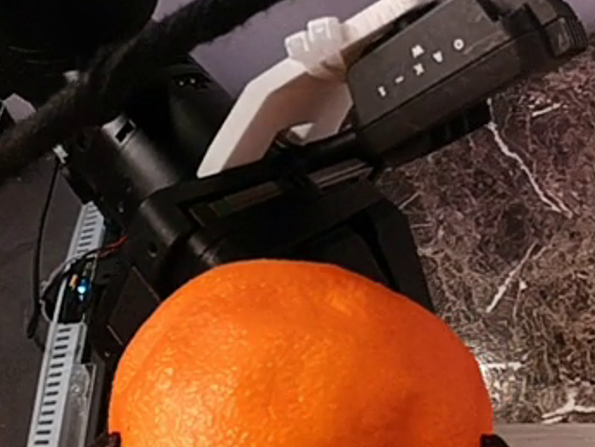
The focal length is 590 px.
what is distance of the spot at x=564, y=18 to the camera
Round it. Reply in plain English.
The spot at x=564, y=18 has a depth from the camera of 10 cm.
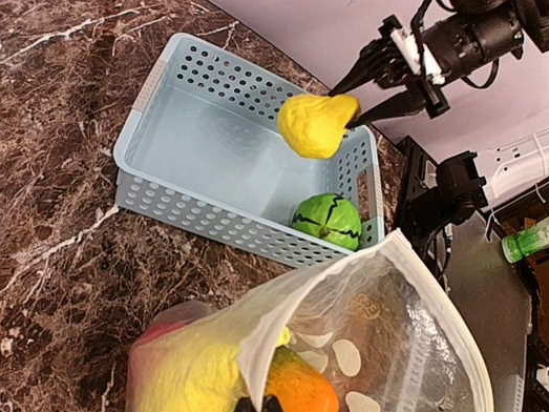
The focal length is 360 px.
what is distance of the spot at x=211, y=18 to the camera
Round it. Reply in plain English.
The spot at x=211, y=18 has a depth from the camera of 57 cm.
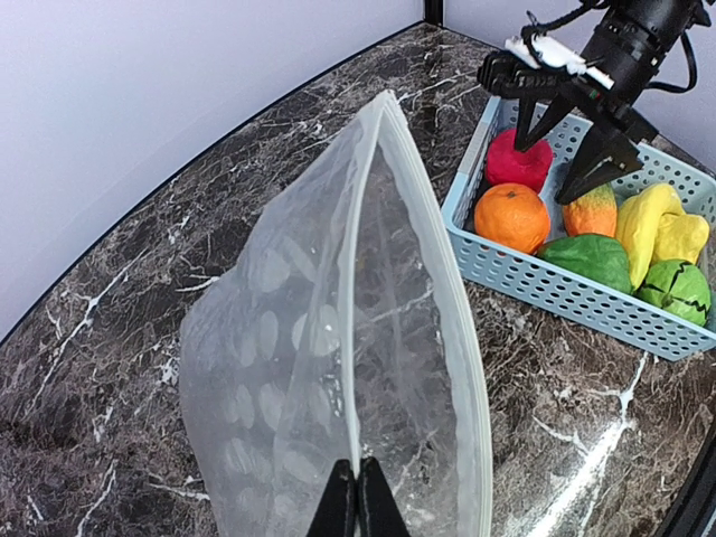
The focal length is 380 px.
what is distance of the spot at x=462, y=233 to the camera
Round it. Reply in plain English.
The spot at x=462, y=233 has a depth from the camera of 30 cm.
